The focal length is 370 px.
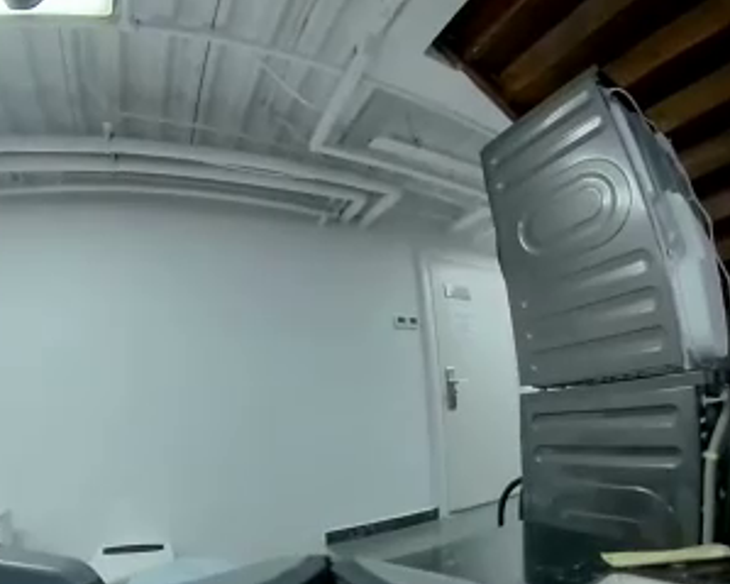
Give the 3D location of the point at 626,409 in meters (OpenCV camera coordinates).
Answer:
(0.668, 0.262, 0.813)

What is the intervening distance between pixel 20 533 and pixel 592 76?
3243 mm

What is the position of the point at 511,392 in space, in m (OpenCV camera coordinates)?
(1.412, 0.905, 3.347)

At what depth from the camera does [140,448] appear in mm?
1772

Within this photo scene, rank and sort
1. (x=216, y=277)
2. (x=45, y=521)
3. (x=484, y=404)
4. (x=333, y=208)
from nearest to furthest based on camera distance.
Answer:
(x=45, y=521) < (x=216, y=277) < (x=333, y=208) < (x=484, y=404)

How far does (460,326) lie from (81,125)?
3.231 meters

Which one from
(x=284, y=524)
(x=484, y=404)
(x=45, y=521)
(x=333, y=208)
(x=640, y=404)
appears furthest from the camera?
(x=484, y=404)

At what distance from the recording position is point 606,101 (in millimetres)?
966

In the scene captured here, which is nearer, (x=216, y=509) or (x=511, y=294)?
(x=511, y=294)

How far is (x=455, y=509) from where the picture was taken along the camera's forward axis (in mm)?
2683

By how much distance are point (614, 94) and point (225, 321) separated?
2.234 metres

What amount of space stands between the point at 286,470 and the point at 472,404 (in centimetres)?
173.7

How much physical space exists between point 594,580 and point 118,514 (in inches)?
89.68

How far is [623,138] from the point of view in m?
0.918

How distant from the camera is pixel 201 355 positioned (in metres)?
2.141

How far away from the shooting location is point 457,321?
3.287 meters

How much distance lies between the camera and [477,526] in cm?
233.8

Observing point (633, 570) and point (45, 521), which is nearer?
point (633, 570)

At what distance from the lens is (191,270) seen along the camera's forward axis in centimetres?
228.8

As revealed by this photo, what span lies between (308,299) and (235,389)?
83.5 cm

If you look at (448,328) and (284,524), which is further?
(448,328)

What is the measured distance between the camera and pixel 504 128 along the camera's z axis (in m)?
2.267

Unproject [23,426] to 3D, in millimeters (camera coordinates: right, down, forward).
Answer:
(-1944, 672, 1482)
